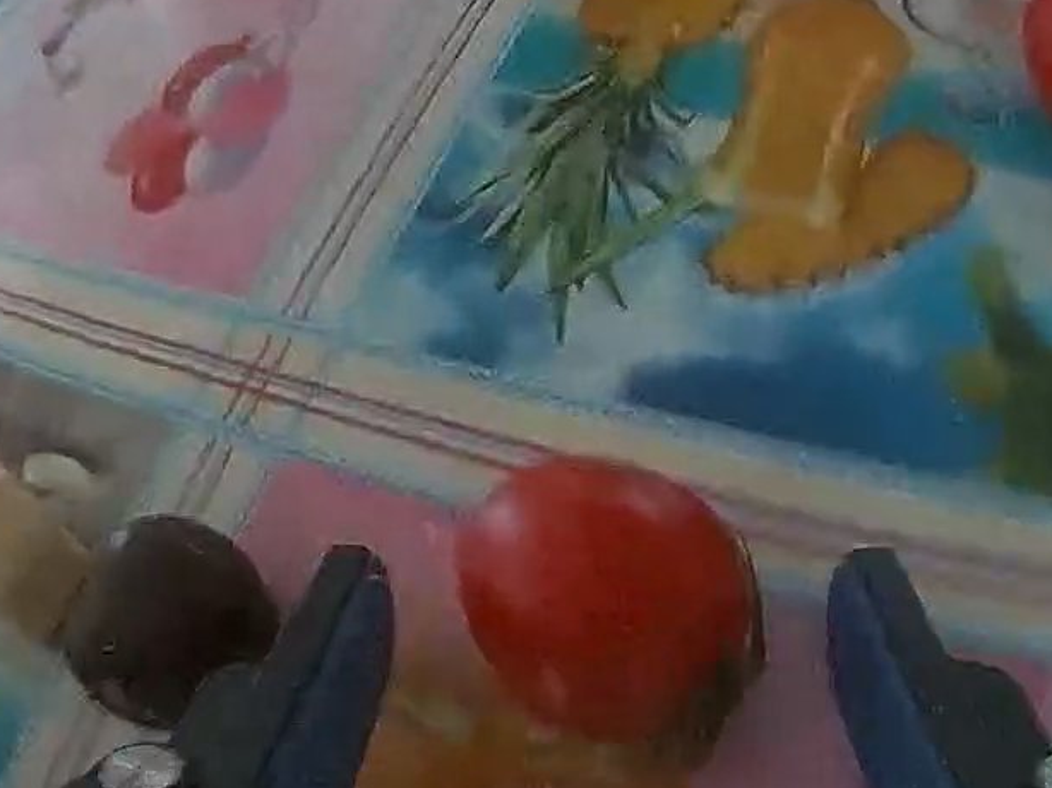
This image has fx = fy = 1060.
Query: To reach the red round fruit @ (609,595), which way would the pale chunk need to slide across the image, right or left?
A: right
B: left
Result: A
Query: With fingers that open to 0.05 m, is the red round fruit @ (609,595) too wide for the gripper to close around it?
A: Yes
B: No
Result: B
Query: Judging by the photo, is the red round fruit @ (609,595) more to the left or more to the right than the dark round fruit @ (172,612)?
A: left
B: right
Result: B
